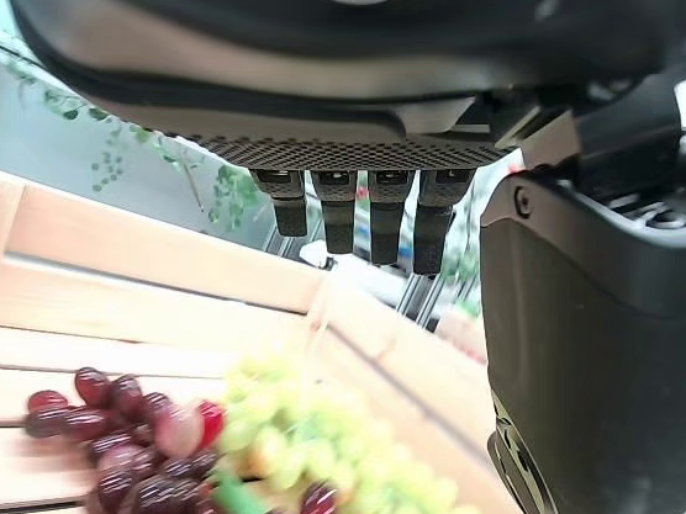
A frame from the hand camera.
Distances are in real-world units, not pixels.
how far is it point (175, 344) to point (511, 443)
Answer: ~34.1 centimeters
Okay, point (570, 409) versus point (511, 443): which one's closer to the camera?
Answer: That would be point (570, 409).
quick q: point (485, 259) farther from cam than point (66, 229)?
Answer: No.
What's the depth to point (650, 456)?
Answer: It's about 7.0 centimeters away.
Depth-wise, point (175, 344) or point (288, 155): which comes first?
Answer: Point (288, 155) is closer to the camera.
